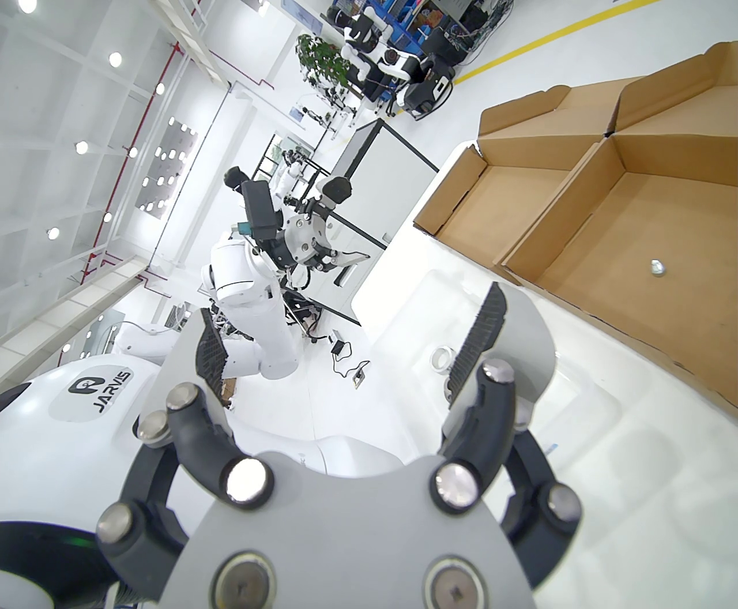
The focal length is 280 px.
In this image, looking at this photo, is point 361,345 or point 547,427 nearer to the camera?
point 547,427

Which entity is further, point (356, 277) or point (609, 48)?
point (609, 48)

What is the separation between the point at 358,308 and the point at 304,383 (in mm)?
2163

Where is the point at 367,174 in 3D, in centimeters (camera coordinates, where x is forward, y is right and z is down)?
(98.8, 5.0, -44.5)

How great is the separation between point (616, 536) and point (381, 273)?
69.5 centimetres

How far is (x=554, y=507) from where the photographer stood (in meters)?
0.062

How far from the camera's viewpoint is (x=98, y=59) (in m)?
3.002

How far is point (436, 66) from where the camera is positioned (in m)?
2.744

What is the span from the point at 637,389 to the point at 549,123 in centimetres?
45.8

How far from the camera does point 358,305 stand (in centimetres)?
84.5

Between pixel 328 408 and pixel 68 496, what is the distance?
6.684 ft

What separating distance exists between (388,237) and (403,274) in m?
0.406

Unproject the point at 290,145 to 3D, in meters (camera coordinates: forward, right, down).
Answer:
(4.344, -1.003, -2.430)

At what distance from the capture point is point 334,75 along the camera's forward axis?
10.079 feet

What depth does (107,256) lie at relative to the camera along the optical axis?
5.137 m

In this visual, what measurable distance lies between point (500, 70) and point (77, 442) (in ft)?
10.778

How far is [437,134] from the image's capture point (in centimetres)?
272.9

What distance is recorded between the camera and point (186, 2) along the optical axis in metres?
3.295

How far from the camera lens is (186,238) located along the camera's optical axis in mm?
5089

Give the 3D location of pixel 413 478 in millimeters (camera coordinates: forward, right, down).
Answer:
(58, 13, 39)

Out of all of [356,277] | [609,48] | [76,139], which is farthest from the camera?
[76,139]

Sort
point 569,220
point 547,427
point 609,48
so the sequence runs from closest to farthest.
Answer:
point 547,427
point 569,220
point 609,48

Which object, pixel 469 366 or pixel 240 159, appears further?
pixel 240 159
